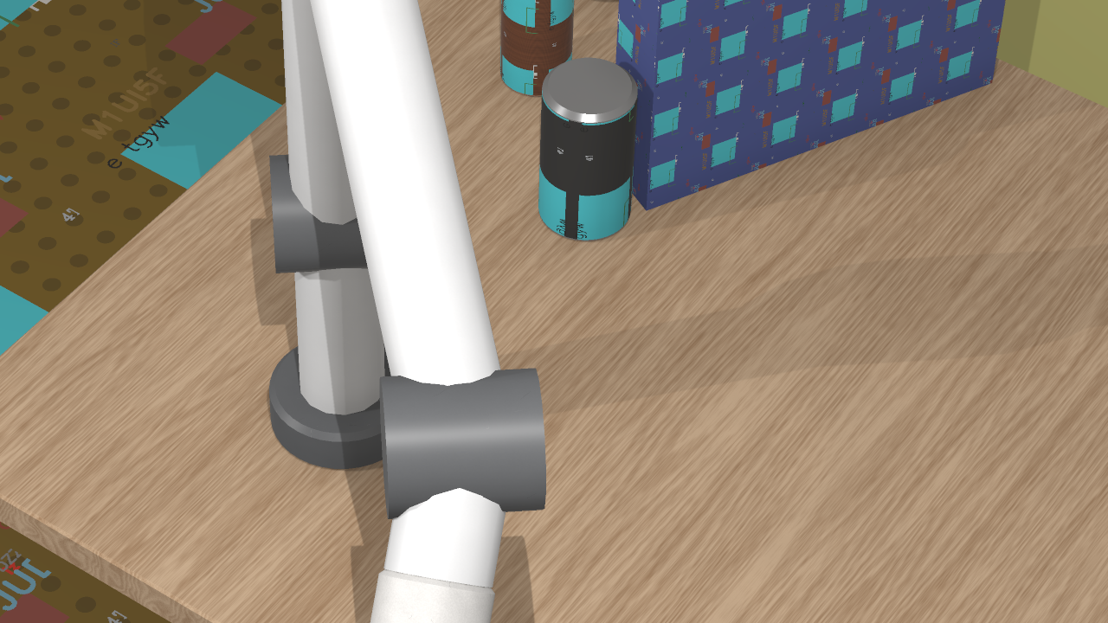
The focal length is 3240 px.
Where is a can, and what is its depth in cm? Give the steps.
Location: (587, 148)
Endpoints: (582, 240), (591, 58)
Size in pixels = √((591 − 582)² + (240 − 58)²) = 182 px
Actual size ≈ 13.2 cm
Depth = focal length × actual size ÷ size in pixels = 3240 × 13.2 ÷ 182 = 235.0 cm
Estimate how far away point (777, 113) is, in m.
2.321
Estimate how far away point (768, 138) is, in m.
2.335
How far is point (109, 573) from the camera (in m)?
2.097
